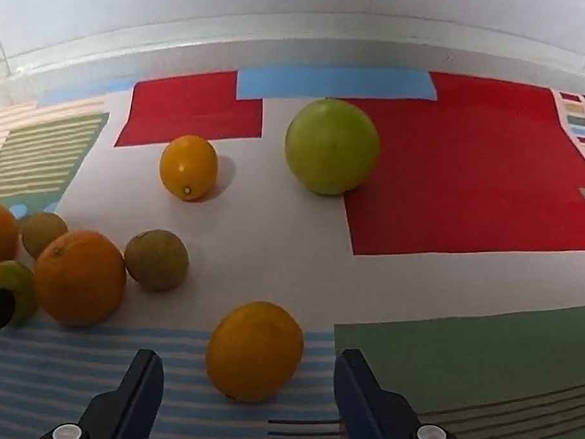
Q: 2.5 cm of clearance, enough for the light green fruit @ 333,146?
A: nope
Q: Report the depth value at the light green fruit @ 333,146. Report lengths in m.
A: 0.182 m
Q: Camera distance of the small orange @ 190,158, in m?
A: 0.201 m
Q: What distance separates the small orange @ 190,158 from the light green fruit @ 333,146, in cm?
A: 7.3 cm
